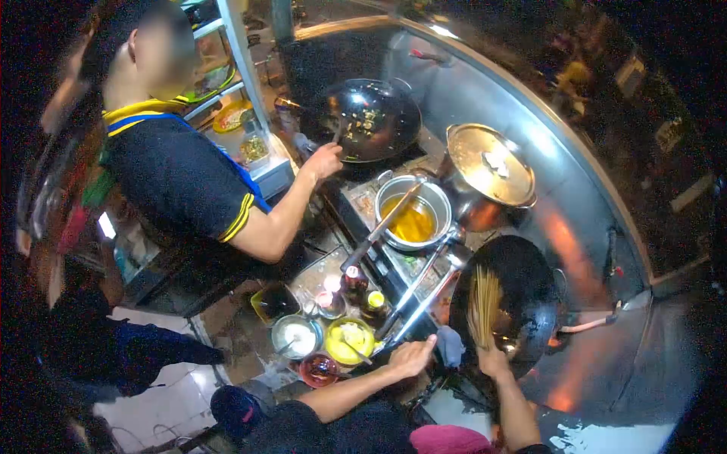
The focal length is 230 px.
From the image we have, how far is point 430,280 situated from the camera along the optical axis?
692 mm

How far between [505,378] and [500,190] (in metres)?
0.514

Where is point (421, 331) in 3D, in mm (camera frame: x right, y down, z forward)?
(147, 290, 650)

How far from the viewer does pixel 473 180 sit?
0.604m

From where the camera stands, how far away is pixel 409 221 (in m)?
0.773

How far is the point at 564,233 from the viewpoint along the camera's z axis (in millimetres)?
684

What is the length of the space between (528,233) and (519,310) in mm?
293

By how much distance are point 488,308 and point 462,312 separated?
85 millimetres

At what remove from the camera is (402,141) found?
0.899 metres

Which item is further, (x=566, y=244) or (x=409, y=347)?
(x=566, y=244)

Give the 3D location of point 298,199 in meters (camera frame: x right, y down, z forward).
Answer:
(-0.157, -0.078, 0.479)

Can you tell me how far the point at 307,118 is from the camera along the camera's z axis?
1.170 meters

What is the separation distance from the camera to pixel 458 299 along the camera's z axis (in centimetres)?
67.5

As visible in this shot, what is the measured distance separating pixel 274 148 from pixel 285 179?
0.445 feet

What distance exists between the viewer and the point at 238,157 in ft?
2.487

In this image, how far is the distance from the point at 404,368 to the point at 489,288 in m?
0.406

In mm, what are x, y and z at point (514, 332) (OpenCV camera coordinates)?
(490, 333, 641)

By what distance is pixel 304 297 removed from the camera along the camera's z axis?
686mm

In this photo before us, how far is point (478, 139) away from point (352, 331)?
0.722 meters
